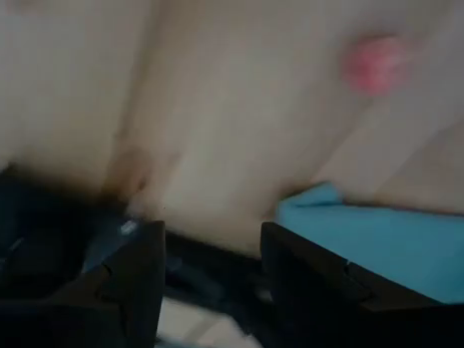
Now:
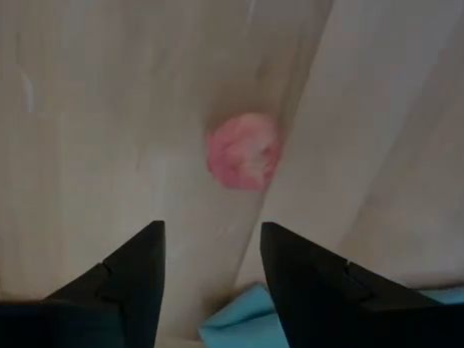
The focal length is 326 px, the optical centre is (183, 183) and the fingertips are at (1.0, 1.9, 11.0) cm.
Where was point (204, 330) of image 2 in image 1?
[282, 207]
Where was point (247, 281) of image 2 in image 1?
[322, 178]
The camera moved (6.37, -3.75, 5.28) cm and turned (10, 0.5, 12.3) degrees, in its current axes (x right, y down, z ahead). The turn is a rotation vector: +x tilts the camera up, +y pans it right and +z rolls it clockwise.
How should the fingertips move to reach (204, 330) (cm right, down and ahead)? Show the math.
In image 1: (282, 207)
Lens distortion: small
Corrected for the turn = (282, 207) rotated by (-10, -0.5, -12.3) degrees = (290, 243)
Disparity in y = 243 − 330 = -87 px
Pixels from centre = 243 − 183 = 60 px
Depth = (focal length × move down − pixels from centre × move ahead) ÷ disparity = (326 × (-3.75) − 60 × 5.28) ÷ (-87) = (-1222.5 − 316.8) ÷ (-87) = -1539.3 ÷ (-87) = 17.7 cm
Right of the camera = (x − centre x) × depth ÷ focal length = (204 − 183) × 17.7 ÷ 326 = 1.1 cm
Down from the camera = (y − centre y) × depth ÷ focal length = (330 − 183) × 17.7 ÷ 326 = 8.0 cm
From the fingertips = (right, down, depth) − fingertips = (1.1, 8.0, 17.7) − (1.0, 1.9, 11.0) = (0.1, 6.1, 6.7) cm
Would the fingertips close on that exact spot? no
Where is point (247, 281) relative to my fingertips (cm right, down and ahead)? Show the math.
In image 1: (322, 178)
Lens distortion: small
Corrected for the turn = (322, 178) rotated by (-10, -0.5, -12.3) degrees = (321, 205)
Disparity in y = 205 − 281 = -76 px
Pixels from centre = 205 − 183 = 22 px
Depth = (focal length × move down − pixels from centre × move ahead) ÷ disparity = (326 × (-3.75) − 22 × 5.28) ÷ (-76) = (-1222.5 − 116.16) ÷ (-76) = -1338.66 ÷ (-76) = 17.6 cm
Right of the camera = (x − centre x) × depth ÷ focal length = (247 − 183) × 17.6 ÷ 326 = 3.5 cm
Down from the camera = (y − centre y) × depth ÷ focal length = (281 − 183) × 17.6 ÷ 326 = 5.3 cm
From the fingertips = (right, down, depth) − fingertips = (3.5, 5.3, 17.6) − (1.0, 1.9, 11.0) = (2.5, 3.4, 6.6) cm
Would the fingertips close on that exact spot? no
